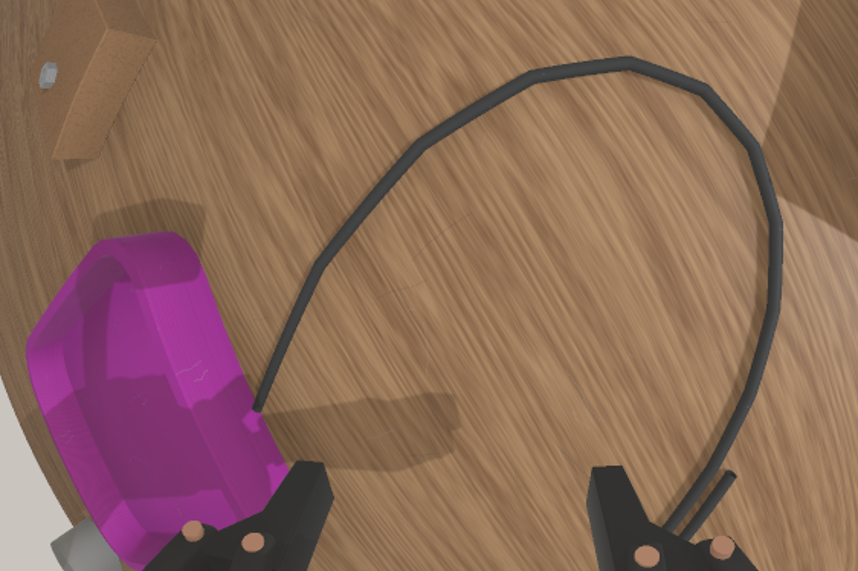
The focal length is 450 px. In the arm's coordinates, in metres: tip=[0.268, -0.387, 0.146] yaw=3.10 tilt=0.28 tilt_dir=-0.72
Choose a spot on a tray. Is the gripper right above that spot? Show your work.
Tray: pixel (133, 400)
Spot straight below the gripper: (503, 399)
Gap right in the image ≈ -0.216 m
Gap up in the image ≈ -0.029 m
Image right, in the arm's axes = (cos(yaw), sin(yaw)) = (cos(3.10), sin(3.10)) = (-0.999, 0.042)
Image up, in the arm's axes = (-sin(yaw), cos(yaw)) = (-0.042, -0.999)
Move = gap right × image right + gap up × image up = -0.216 × (-0.999, 0.042) + (-0.029) × (-0.042, -0.999) = (0.217, 0.020) m
Target = tip + move = (0.268, -0.387) + (0.217, 0.020) = (0.485, -0.367) m
Distance to move = √(0.217² + 0.020²) = 0.218 m
Lined up (within 0.02 m)? 0.218 ≥ 0.02, so no
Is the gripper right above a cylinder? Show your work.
Cylinder: pixel (86, 558)
Spot straight below the gripper: (503, 399)
Gap right in the image ≈ -0.378 m
Gap up in the image ≈ -0.203 m
Image right, in the arm's axes = (cos(yaw), sin(yaw)) = (cos(3.10), sin(3.10)) = (-0.999, 0.042)
Image up, in the arm's axes = (-sin(yaw), cos(yaw)) = (-0.042, -0.999)
Move = gap right × image right + gap up × image up = -0.378 × (-0.999, 0.042) + (-0.203) × (-0.042, -0.999) = (0.386, 0.187) m
Target = tip + move = (0.268, -0.387) + (0.386, 0.187) = (0.654, -0.200) m
Distance to move = √(0.386² + 0.187²) = 0.429 m
Lined up (within 0.02 m)? 0.429 ≥ 0.02, so no
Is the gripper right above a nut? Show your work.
Nut: pixel (51, 78)
Spot straight below the gripper: (503, 399)
Gap right in the image ≈ -0.233 m
Gap up in the image ≈ 0.157 m
Image right, in the arm's axes = (cos(yaw), sin(yaw)) = (cos(3.10), sin(3.10)) = (-0.999, 0.042)
Image up, in the arm's axes = (-sin(yaw), cos(yaw)) = (-0.042, -0.999)
Move = gap right × image right + gap up × image up = -0.233 × (-0.999, 0.042) + 0.157 × (-0.042, -0.999) = (0.226, -0.167) m
Target = tip + move = (0.268, -0.387) + (0.226, -0.167) = (0.494, -0.554) m
Distance to move = √(0.226² + (-0.167)²) = 0.281 m
Lined up (within 0.02 m)? 0.281 ≥ 0.02, so no
